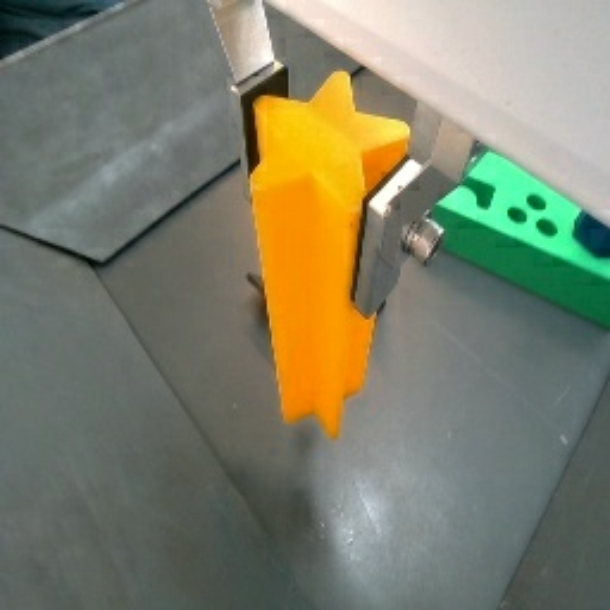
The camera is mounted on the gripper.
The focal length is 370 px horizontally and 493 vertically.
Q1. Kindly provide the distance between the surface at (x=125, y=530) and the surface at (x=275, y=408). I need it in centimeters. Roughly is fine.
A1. About 16cm.

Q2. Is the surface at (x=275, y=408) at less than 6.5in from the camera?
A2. no

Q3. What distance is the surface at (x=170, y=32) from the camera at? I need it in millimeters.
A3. Around 531mm.

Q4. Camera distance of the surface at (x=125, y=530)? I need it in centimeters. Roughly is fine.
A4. Around 25cm.

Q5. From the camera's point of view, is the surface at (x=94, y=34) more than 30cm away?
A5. yes

